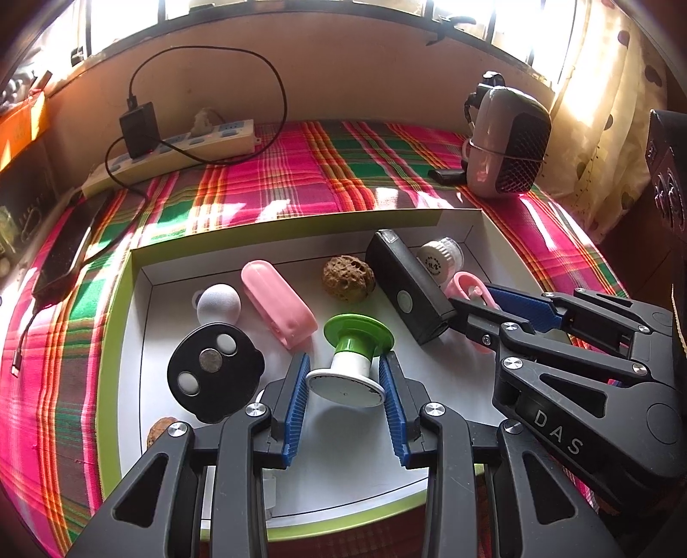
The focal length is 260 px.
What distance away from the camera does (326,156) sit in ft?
0.903

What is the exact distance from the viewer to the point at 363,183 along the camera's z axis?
0.776 ft

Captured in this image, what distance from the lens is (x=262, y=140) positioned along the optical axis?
0.979 ft

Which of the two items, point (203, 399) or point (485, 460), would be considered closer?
point (485, 460)

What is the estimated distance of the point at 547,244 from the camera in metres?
0.225

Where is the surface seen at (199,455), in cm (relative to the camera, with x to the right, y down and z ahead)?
(-4.4, 5.0, 6.1)

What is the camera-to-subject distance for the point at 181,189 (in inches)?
8.69

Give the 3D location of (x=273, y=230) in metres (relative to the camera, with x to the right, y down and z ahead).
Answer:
(-0.039, -0.035, 0.144)

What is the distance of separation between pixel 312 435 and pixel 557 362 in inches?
4.23

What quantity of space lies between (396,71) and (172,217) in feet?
1.302

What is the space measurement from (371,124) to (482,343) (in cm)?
39.5

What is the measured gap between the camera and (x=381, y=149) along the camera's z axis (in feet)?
0.997

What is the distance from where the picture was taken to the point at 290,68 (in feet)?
0.927

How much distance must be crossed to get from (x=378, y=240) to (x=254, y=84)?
0.345m

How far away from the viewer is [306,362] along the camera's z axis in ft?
0.366

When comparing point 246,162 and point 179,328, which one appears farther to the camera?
point 246,162
